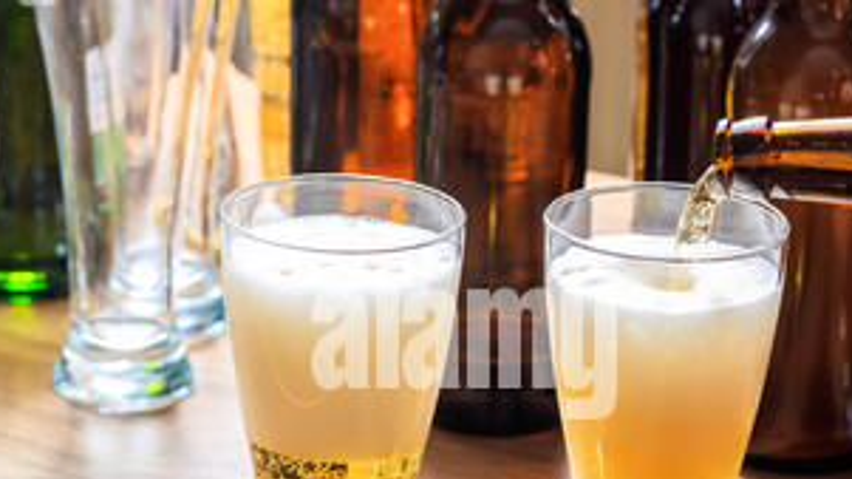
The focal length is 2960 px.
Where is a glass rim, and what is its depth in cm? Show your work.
Position in the image: (346, 179)
Endpoints: (222, 205), (465, 216)
Apparent span = √((465 − 222)² + (216 − 205)²) = 243 px
True span ≈ 8.3 cm
Depth = focal length × true span / apparent span = 2960 × 8.3 / 243 = 101.1 cm
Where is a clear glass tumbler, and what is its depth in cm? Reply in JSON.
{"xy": [338, 409], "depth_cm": 99.1}
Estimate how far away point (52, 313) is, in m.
1.392
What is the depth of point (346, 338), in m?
0.977
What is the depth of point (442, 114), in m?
1.229
